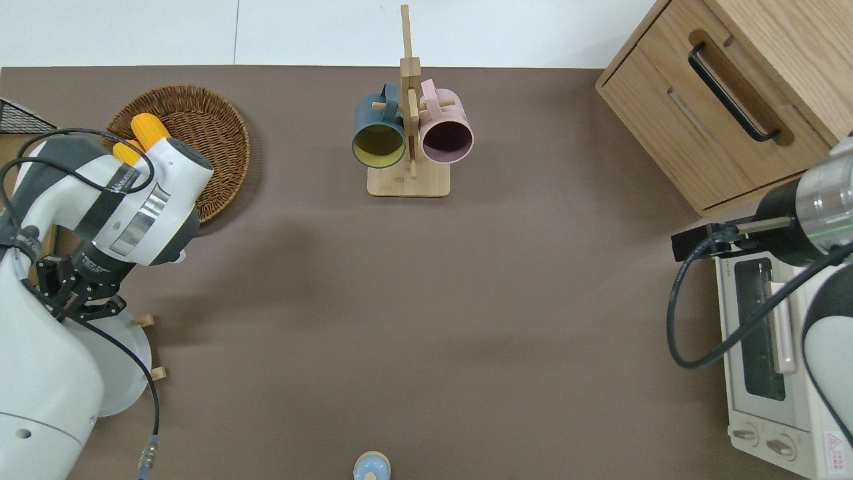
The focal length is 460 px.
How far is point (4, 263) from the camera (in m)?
0.420
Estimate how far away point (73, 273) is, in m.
0.661
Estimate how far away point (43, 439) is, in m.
0.370
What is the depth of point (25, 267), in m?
0.436
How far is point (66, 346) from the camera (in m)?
0.414
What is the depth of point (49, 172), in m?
0.474
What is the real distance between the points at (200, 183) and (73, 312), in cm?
29.5
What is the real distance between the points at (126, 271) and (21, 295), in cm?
26.0
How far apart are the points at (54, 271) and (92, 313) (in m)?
0.079
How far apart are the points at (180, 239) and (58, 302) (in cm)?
28.2
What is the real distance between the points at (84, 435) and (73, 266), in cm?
32.3
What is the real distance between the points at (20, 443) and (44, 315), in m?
0.115
